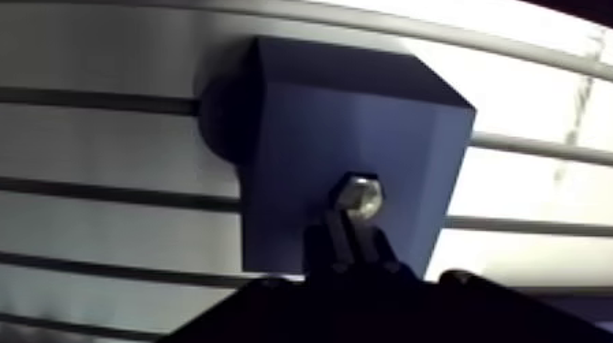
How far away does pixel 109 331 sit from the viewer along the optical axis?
29.7 cm

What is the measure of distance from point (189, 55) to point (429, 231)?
12.6 cm

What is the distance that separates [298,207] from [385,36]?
0.095m

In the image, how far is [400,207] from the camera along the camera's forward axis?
0.188 metres

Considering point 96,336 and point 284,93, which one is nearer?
point 284,93

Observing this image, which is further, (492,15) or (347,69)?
(492,15)

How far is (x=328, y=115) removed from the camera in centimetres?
16.9

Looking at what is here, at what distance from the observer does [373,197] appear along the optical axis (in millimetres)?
183

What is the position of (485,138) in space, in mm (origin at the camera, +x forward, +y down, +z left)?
(265, -17, -94)

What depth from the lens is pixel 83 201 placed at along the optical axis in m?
0.250

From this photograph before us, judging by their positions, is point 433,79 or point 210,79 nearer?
point 433,79

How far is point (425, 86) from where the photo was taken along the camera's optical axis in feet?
0.623

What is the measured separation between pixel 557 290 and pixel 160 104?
0.279 meters

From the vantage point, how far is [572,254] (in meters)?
0.309

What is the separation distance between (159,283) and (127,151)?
83 millimetres

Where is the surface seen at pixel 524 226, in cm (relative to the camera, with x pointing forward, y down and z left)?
(29.8, 3.2, -13.3)

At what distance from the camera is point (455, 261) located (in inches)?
11.67
